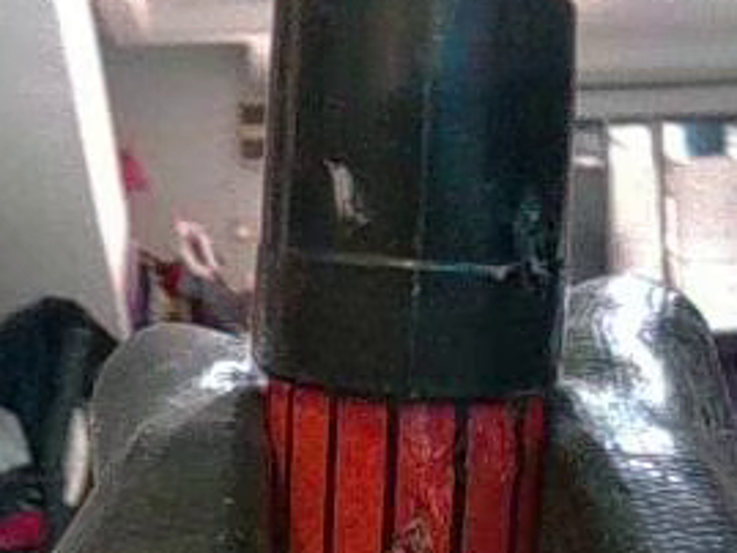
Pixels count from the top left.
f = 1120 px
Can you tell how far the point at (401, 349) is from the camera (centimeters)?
about 7.3 centimeters
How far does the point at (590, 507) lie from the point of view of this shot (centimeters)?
about 7.0 centimeters
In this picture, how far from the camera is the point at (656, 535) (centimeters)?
about 6.5 centimeters
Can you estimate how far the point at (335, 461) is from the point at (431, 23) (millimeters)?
about 29 millimeters
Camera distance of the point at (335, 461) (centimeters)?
about 7.4 centimeters
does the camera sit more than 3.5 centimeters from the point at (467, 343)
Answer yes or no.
yes
